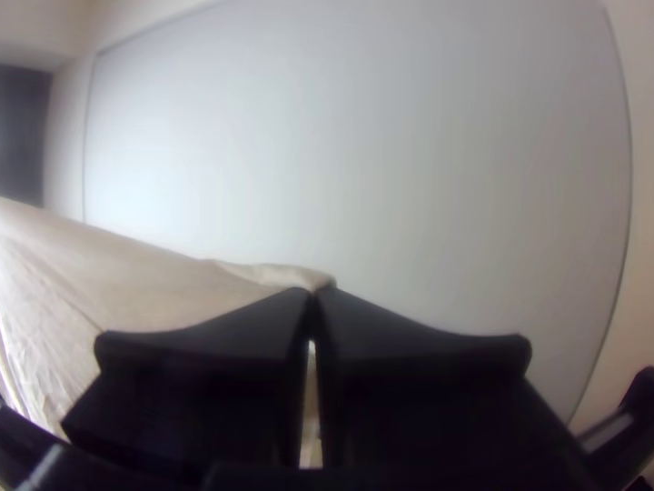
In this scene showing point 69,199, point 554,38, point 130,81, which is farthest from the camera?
point 69,199

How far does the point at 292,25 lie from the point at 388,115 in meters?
0.34

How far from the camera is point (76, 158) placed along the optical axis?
3.184 ft

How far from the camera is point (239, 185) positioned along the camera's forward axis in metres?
0.76

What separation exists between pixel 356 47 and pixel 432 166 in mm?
325

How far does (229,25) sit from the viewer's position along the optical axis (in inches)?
26.61

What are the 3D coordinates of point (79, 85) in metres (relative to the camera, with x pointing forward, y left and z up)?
(0.906, 1.088, 0.661)

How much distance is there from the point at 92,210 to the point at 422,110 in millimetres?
1205

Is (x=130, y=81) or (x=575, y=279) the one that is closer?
(x=575, y=279)

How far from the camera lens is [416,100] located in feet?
1.97

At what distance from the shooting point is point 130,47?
789mm

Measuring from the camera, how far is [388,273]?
27.26 inches

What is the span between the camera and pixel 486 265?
628 millimetres

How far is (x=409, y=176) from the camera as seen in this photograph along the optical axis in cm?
63.9

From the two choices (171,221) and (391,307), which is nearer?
(391,307)

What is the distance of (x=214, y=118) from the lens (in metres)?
0.74

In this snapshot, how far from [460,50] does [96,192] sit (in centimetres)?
127.5

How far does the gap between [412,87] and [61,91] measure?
158.1 centimetres

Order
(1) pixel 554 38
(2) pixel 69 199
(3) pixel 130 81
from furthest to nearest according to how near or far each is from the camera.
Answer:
(2) pixel 69 199 → (3) pixel 130 81 → (1) pixel 554 38

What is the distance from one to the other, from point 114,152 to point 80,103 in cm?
40.5

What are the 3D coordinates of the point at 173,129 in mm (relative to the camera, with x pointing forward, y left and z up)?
(787, 448, 329)

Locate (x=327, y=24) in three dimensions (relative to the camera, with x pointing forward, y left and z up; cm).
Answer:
(61.1, -0.6, 52.6)
